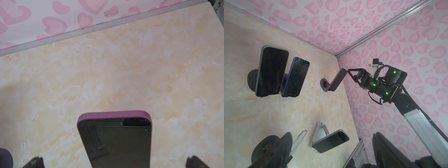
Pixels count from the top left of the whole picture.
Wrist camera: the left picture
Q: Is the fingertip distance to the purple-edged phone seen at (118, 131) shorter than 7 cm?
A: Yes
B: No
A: A: Yes
